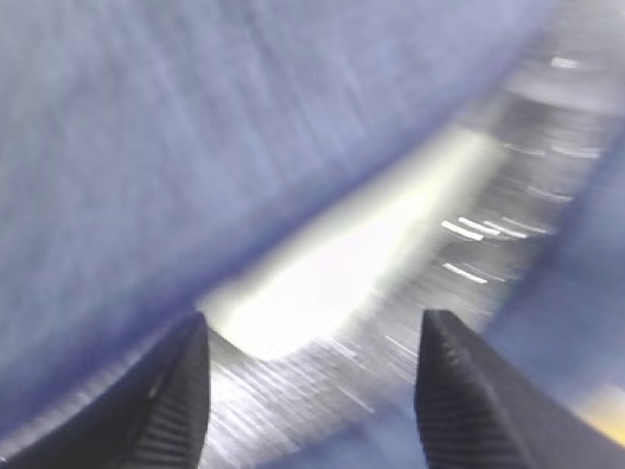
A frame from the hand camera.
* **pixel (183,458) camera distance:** 100 mm
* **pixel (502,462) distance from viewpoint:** 75 mm
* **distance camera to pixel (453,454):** 97 mm
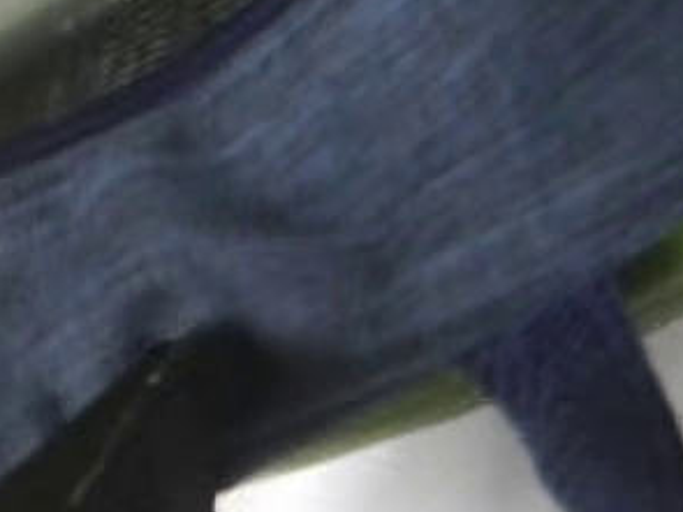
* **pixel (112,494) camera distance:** 94 mm
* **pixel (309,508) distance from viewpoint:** 179 mm
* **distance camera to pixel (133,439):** 98 mm
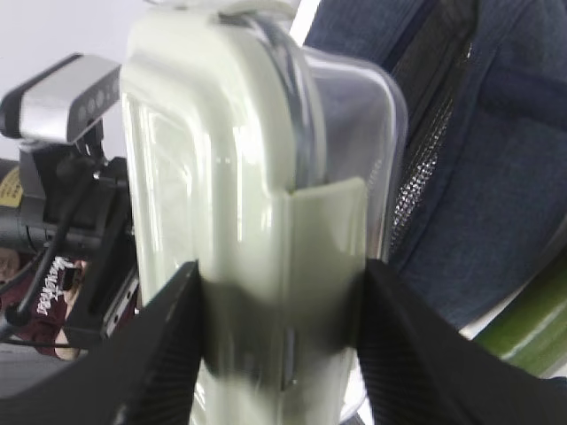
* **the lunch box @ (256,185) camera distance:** 87 mm
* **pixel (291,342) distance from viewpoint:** 97 mm
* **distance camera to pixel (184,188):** 113 mm
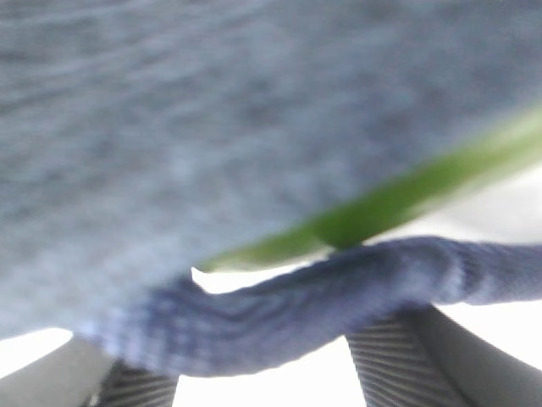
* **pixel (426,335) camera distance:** 76 mm
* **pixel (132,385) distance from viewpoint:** 69 mm
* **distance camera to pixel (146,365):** 77 mm
